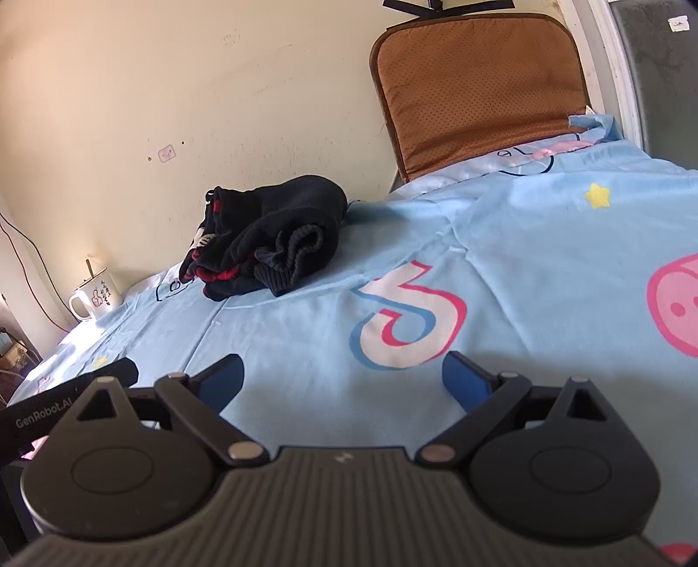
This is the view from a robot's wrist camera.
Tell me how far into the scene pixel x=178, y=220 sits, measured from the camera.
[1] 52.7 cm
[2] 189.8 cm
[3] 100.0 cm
[1] 52.7 cm
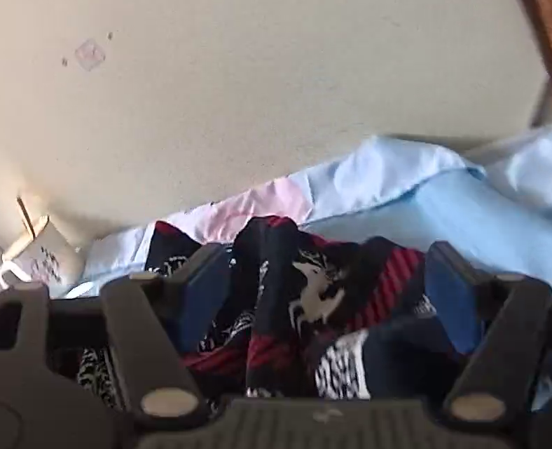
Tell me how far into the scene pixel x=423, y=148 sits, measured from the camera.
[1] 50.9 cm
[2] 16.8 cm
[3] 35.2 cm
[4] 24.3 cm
[3] 35.2 cm
